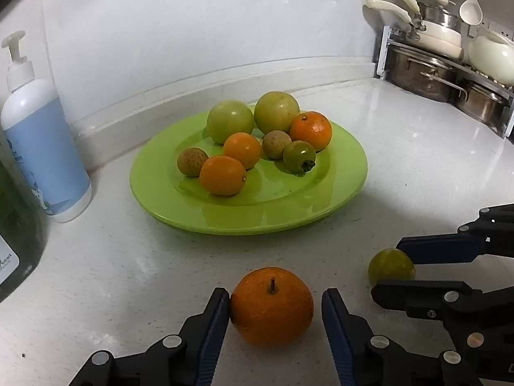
> Which way, closer to the camera or farther from it, must the large orange at <270, 302> be carried to arrive at the green plate at <277, 200>?
farther
> When the large orange at <270, 302> is moved to the green plate at <277, 200>, is the motion up or down in the image?
up
> Is the large orange at <270, 302> too wide to be grasped by fingers that can open only to 8 cm?
no
